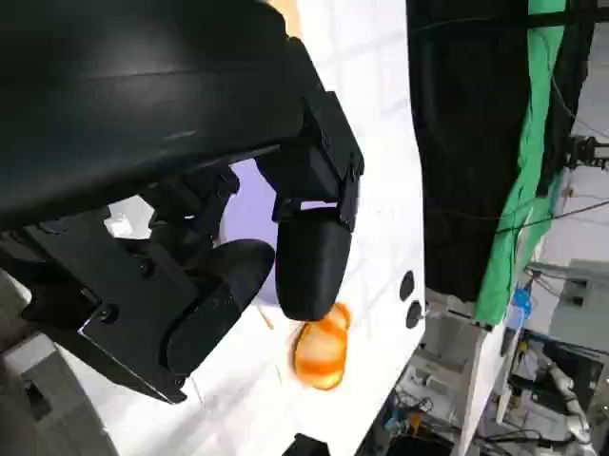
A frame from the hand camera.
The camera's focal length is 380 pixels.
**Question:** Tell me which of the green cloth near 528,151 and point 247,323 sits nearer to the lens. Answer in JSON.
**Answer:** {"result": "point 247,323"}

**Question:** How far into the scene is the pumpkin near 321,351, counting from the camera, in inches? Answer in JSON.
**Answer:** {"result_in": 16.2}

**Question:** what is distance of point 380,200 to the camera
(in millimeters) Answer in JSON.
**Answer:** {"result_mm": 528}

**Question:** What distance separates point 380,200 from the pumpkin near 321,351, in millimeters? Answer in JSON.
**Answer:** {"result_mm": 227}

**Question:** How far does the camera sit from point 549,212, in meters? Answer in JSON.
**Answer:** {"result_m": 1.303}

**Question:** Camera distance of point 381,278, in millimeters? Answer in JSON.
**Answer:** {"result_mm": 575}

